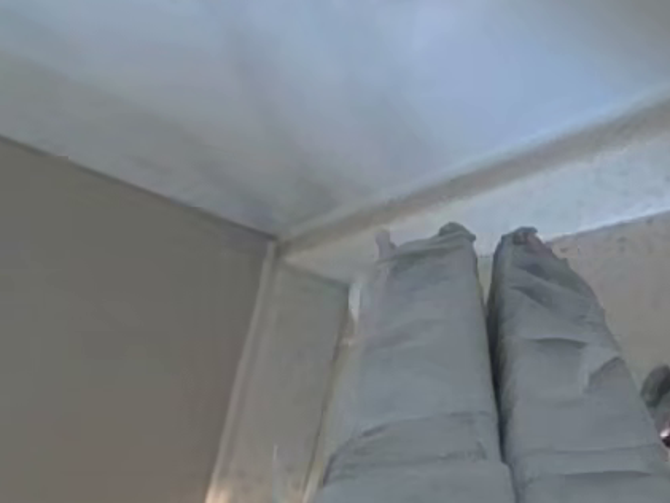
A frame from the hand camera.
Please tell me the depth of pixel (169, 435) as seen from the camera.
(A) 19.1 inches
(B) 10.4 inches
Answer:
(A)
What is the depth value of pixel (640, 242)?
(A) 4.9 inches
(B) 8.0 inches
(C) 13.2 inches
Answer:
(C)
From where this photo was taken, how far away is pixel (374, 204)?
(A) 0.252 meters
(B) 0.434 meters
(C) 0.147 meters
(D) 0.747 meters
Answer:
(B)
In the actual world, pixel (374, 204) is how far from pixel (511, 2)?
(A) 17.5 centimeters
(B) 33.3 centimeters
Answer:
(A)
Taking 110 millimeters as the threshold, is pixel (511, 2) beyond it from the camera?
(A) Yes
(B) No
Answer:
(A)
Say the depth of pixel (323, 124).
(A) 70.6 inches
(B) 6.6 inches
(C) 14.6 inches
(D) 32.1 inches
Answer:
(C)
